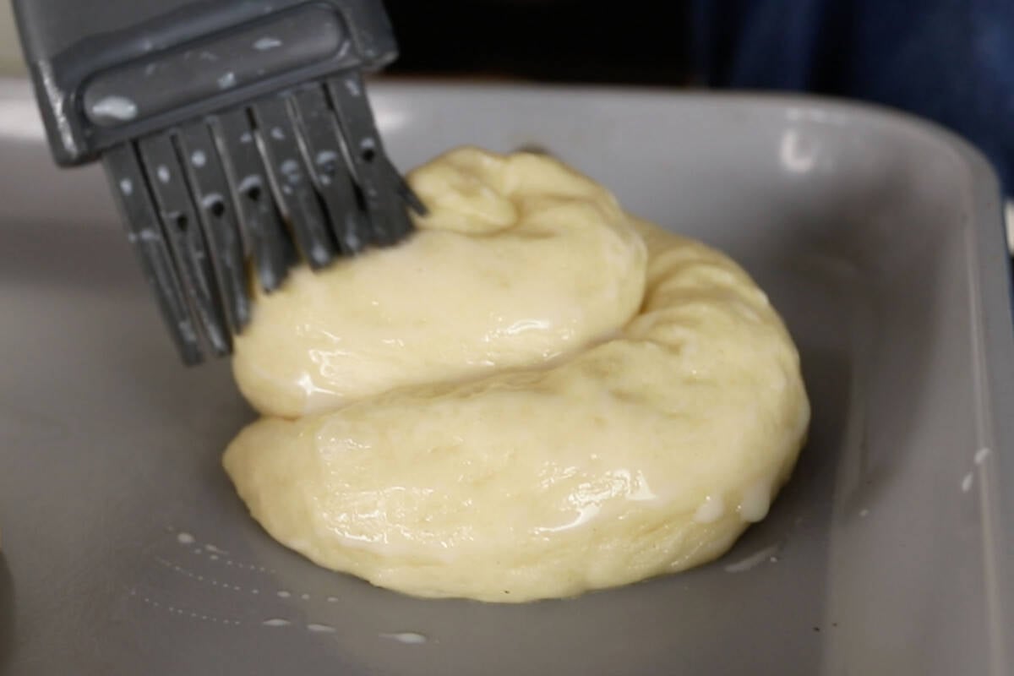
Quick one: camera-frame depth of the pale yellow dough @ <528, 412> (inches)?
Approximately 12.8 inches.
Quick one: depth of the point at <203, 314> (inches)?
Approximately 13.4 inches.
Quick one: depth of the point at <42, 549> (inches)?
Approximately 13.4 inches.
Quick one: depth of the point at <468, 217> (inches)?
Approximately 14.1 inches.
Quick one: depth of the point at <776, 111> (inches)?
Approximately 17.4 inches.
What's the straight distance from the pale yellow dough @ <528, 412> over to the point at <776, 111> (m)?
Approximately 0.154 meters.
